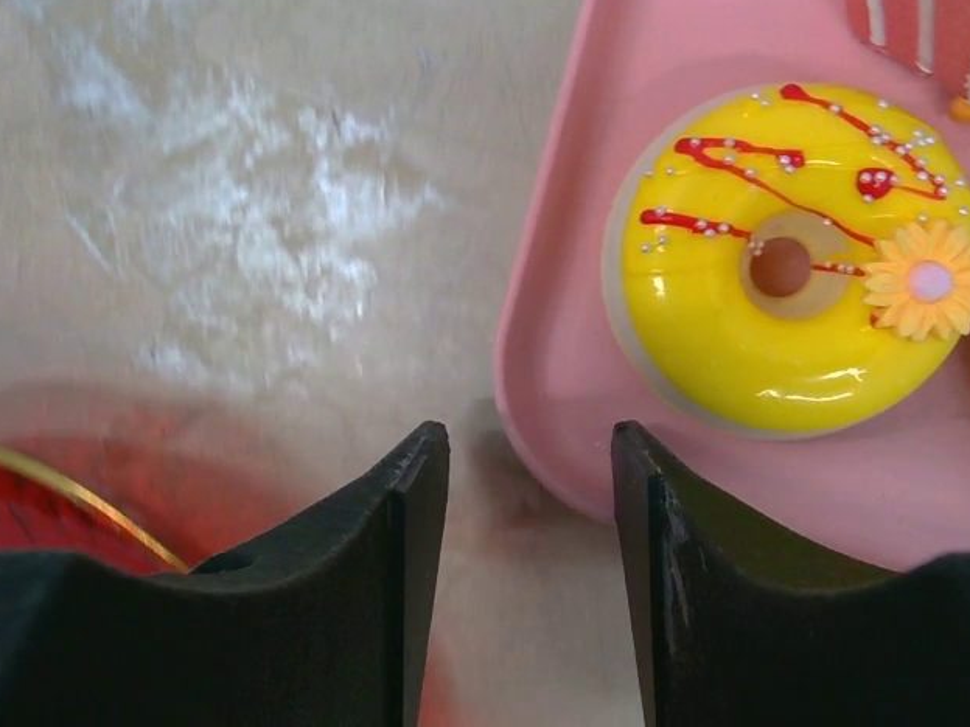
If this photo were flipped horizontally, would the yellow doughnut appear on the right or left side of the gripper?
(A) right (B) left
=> (B)
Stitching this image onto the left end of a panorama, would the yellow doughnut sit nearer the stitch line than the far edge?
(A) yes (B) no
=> (A)
